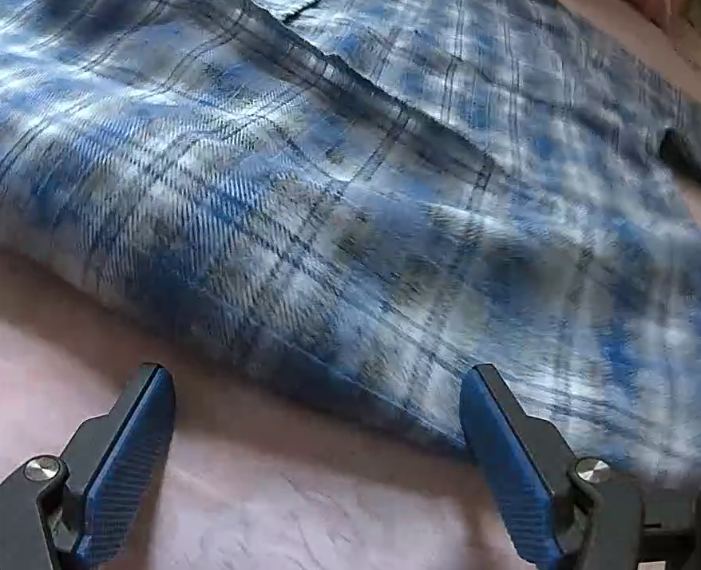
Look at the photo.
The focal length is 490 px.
How far into the scene is the spot at x=342, y=283, counting from the camera? Use m. Reply in plain English. 0.13 m, roughly.
Estimate depth: the spot at x=350, y=370. Use m. Reply in plain English. I'd say 0.12 m.
please estimate depth for the spot at x=613, y=340
Use m. Reply in plain English. Maybe 0.15 m.
So how far away from us is the spot at x=493, y=396 in this picture? Use m. Reply in plain English. About 0.10 m from the camera.
